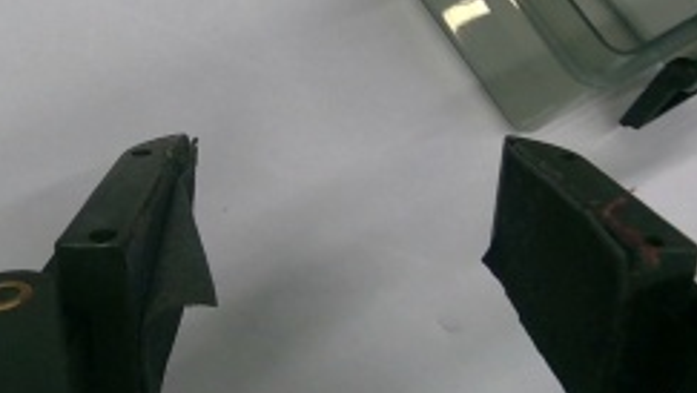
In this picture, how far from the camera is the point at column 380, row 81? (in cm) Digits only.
15.1
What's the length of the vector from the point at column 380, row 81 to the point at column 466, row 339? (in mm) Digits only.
62
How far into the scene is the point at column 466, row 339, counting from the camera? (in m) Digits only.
0.137
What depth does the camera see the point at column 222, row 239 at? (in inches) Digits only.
5.2
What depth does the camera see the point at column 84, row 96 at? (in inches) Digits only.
5.3
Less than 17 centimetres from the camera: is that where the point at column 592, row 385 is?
yes
